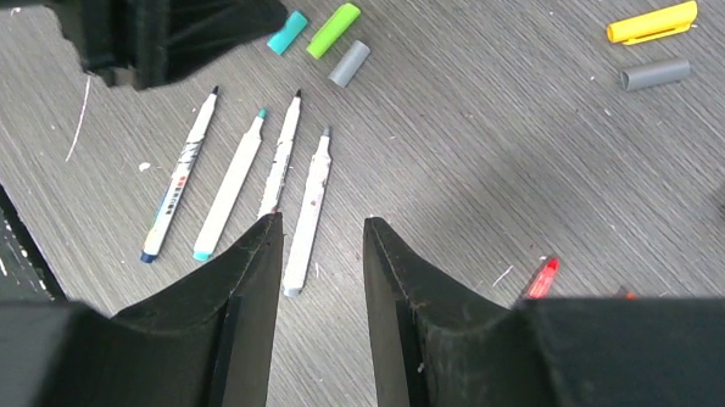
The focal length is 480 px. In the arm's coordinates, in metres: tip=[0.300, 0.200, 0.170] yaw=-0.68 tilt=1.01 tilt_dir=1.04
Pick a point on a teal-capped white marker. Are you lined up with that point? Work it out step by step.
Teal-capped white marker: at (228, 194)
Spot straight below the gripper: (386, 224)
Gap right in the image ≈ -0.107 m
Gap up in the image ≈ 0.021 m
Image right, in the arm's axes = (cos(yaw), sin(yaw)) = (cos(-0.68), sin(-0.68)) = (0.778, -0.629)
Image up, in the arm's axes = (-sin(yaw), cos(yaw)) = (0.629, 0.778)
Move = gap right × image right + gap up × image up = -0.107 × (0.778, -0.629) + 0.021 × (0.629, 0.778) = (-0.070, 0.084) m
Target = tip + move = (0.300, 0.200) + (-0.070, 0.084) = (0.230, 0.284) m
Length of the move = √((-0.070)² + 0.084²) = 0.109 m
Lined up (within 0.02 m)? 0.109 ≥ 0.02, so no
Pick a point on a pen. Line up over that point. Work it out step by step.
Pen: at (166, 211)
Spot straight below the gripper: (386, 224)
Gap right in the image ≈ -0.155 m
Gap up in the image ≈ 0.010 m
Image right, in the arm's axes = (cos(yaw), sin(yaw)) = (cos(-0.68), sin(-0.68)) = (0.778, -0.629)
Image up, in the arm's axes = (-sin(yaw), cos(yaw)) = (0.629, 0.778)
Move = gap right × image right + gap up × image up = -0.155 × (0.778, -0.629) + 0.010 × (0.629, 0.778) = (-0.114, 0.105) m
Target = tip + move = (0.300, 0.200) + (-0.114, 0.105) = (0.186, 0.305) m
Length of the move = √((-0.114)² + 0.105²) = 0.155 m
Lined up to begin with (within 0.02 m)? 0.155 ≥ 0.02, so no
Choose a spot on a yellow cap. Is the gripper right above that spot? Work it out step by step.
Yellow cap: at (658, 23)
Spot straight below the gripper: (386, 224)
Gap right in the image ≈ 0.153 m
Gap up in the image ≈ 0.108 m
Image right, in the arm's axes = (cos(yaw), sin(yaw)) = (cos(-0.68), sin(-0.68)) = (0.778, -0.629)
Image up, in the arm's axes = (-sin(yaw), cos(yaw)) = (0.629, 0.778)
Move = gap right × image right + gap up × image up = 0.153 × (0.778, -0.629) + 0.108 × (0.629, 0.778) = (0.187, -0.012) m
Target = tip + move = (0.300, 0.200) + (0.187, -0.012) = (0.487, 0.188) m
Length of the move = √(0.187² + (-0.012)²) = 0.187 m
Lined up (within 0.02 m)? 0.187 ≥ 0.02, so no
